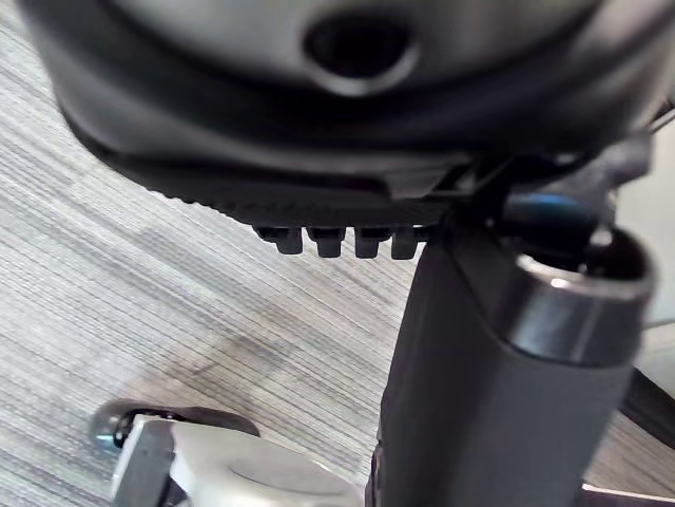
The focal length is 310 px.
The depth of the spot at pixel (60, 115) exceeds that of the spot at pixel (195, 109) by 377mm.
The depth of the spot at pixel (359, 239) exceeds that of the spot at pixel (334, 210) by 58mm.
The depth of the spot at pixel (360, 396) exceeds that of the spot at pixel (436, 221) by 402mm.
